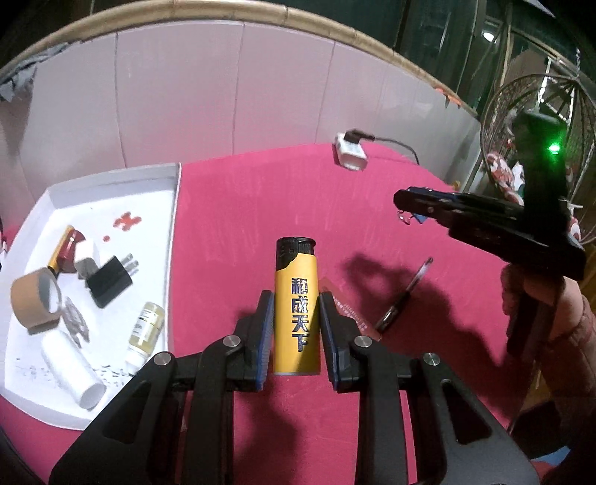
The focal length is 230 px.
Of the yellow lighter @ (297, 310) and the black plug @ (110, 281), is the latter farther from the camera? Write 1 for yes and 0 for no. 1
The small bottle @ (145, 330) and the red bench @ (238, 209): distance, in centimetres? Roughly 18.6 cm in a straight line.
depth of the small bottle @ (145, 330)
Report lengths in centimetres. Looks like 13.8 cm.
Estimate how far from the lens the white adapter @ (349, 155) is. Report lengths in centimetres. Roughly 40.6 cm from the viewpoint.
Is the spot at (219, 183) less than 40 cm out from the lens? Write 1 for yes and 0 for no. 1
Is the pen @ (403, 297) or is the spot at (406, 206) the farther one from the camera? The pen @ (403, 297) is the more distant one.
